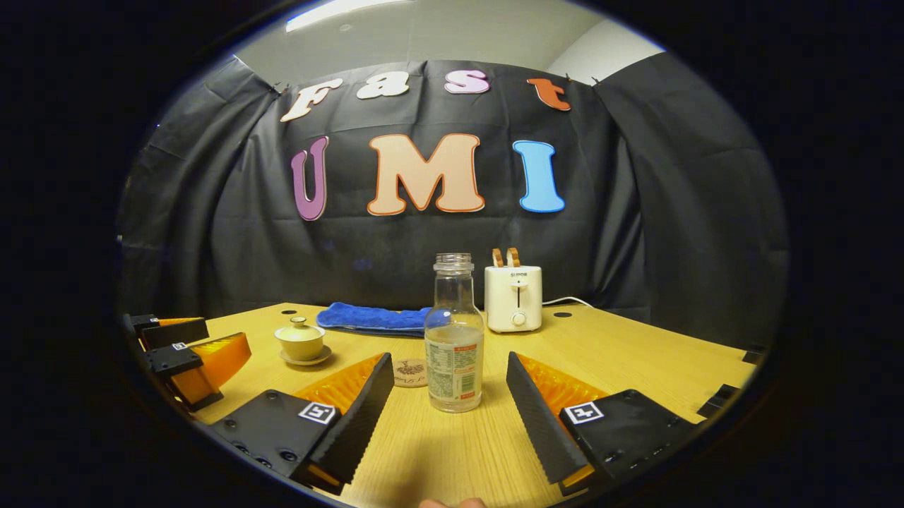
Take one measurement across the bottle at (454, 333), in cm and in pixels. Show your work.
Physical size ≈ 6.0 cm
Edge pixels: (424, 333), (483, 333)
Size in the image = 483 − 424 = 59 px
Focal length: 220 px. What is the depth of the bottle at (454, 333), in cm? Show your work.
Distance = focal length × physical size ÷ size in the image = 220 × 6.0 ÷ 59 = 22.4 cm
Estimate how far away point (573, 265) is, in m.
0.73
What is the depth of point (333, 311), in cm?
56.9
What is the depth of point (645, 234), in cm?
66.7
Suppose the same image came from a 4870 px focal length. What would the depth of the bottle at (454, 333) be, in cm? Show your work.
Distance = focal length × physical size ÷ size in the image = 4870 × 6.0 ÷ 59 = 495.3 cm
